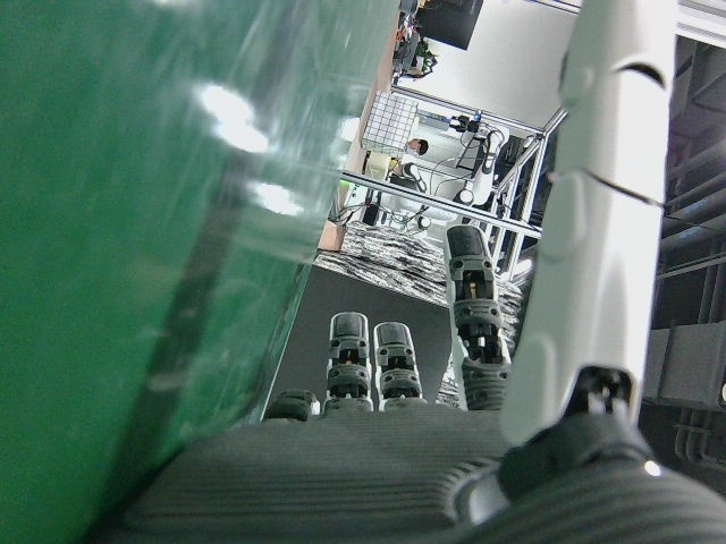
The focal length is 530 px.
What's the depth of point column 340, row 457 in this frame?
=> 8.0 cm
What's the depth of point column 150, row 213 in this frame?
=> 6.6 cm
What's the depth of point column 525, row 364 in this frame?
=> 7.2 cm
What's the depth of point column 152, row 510 in this frame?
=> 7.7 cm
What's the depth of point column 281, row 84 in this frame?
=> 10.2 cm
What's the depth of point column 279, row 295 in this frame?
=> 19.2 cm
What distance is point column 466, row 492 from the camera at?
=> 7.1 cm
Say how far point column 152, row 510 is from point column 340, row 457.
=> 2.8 cm
